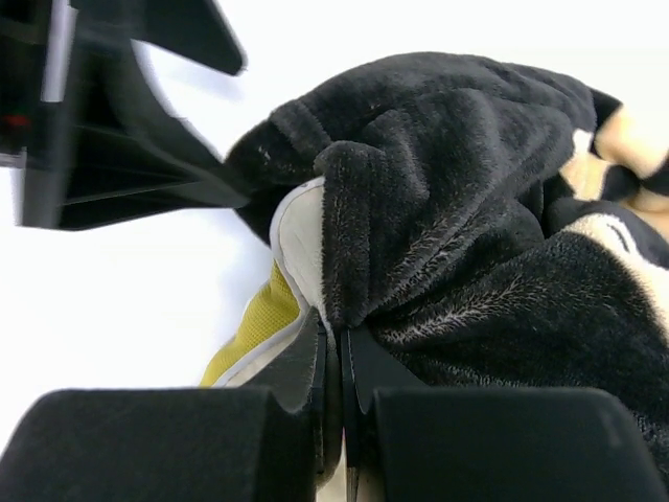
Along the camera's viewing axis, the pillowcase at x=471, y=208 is 14.0 centimetres out.
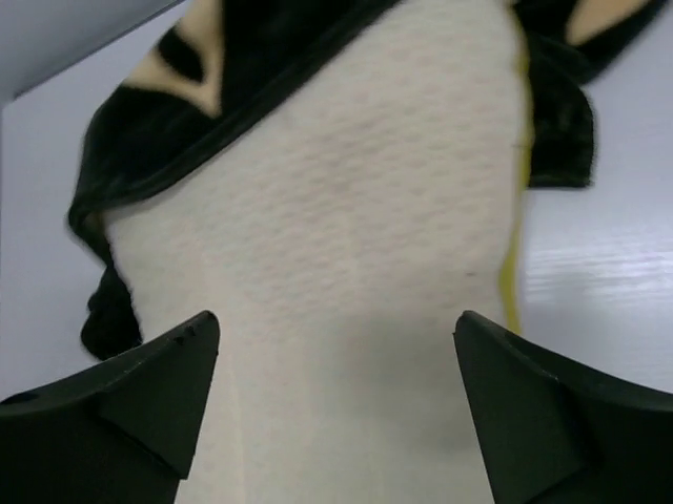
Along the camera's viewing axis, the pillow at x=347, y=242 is 28.2 centimetres out.
